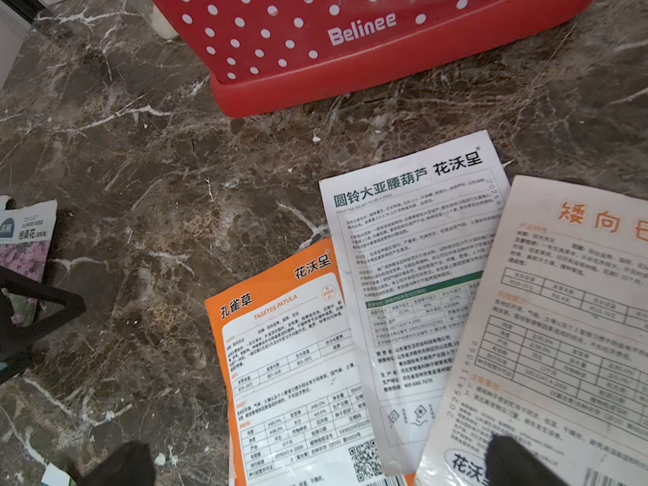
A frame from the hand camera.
Which of the white-backed packet at pixel (414, 272) or the orange-backed packet at pixel (307, 381) does not have the other one to its right, from the camera's view? Answer: the white-backed packet
After turning the image 90 degrees clockwise, is the orange-backed packet at pixel (307, 381) below or above the white-backed packet at pixel (414, 272)? Answer: above
A graduated filter darkens the photo progressively toward its top edge. Which of the orange-backed packet at pixel (307, 381) or the white-backed packet at pixel (414, 272) gets darkened more? Answer: the white-backed packet
